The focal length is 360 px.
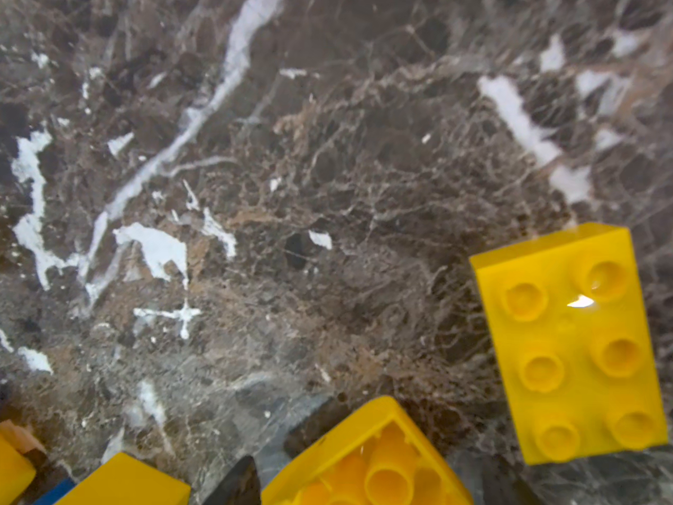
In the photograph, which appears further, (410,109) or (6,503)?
(6,503)

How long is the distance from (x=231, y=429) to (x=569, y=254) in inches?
4.63

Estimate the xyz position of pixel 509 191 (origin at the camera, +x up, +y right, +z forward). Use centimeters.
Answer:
(1.5, 4.6, 9.2)

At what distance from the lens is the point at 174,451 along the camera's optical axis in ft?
0.443

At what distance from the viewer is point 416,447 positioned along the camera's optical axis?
94 millimetres

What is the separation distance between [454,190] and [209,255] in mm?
78

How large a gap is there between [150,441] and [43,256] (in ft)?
0.242

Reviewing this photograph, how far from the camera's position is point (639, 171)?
84mm

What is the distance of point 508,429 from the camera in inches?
3.97

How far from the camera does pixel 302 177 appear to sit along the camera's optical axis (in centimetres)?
10.7

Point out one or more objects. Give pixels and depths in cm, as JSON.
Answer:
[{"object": "upturned brick", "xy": [358, 498], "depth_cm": 9.5}, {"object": "studded brick", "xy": [570, 344], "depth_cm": 7.7}]

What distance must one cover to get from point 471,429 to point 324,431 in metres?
0.048

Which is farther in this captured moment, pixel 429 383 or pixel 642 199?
pixel 429 383

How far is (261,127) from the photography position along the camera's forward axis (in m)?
0.108

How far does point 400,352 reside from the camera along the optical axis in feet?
0.349

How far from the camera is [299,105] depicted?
105 mm

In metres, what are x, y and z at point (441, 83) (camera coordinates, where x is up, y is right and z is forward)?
(0.041, 0.028, 0.094)

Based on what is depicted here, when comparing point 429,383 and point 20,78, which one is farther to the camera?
point 20,78
